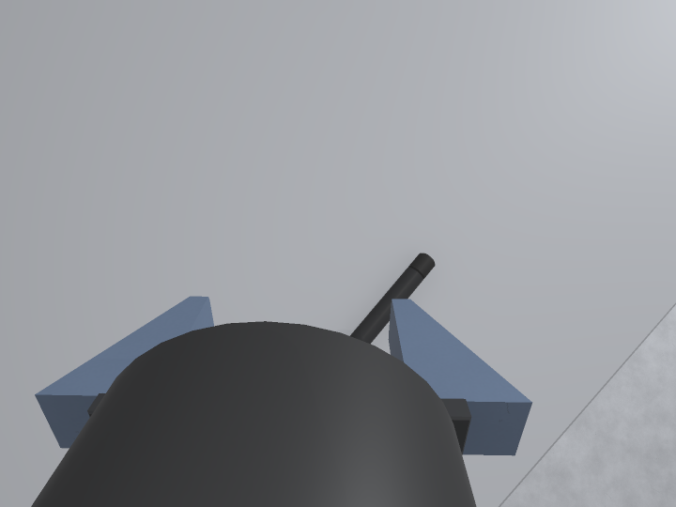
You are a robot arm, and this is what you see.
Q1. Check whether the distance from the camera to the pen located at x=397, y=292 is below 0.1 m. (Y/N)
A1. N

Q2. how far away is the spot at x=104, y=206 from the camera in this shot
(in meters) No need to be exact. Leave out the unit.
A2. 0.18

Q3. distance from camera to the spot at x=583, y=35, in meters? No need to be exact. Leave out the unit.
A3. 0.23

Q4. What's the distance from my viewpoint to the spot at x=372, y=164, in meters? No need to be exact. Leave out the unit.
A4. 0.20

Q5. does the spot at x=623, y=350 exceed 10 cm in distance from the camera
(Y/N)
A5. Y

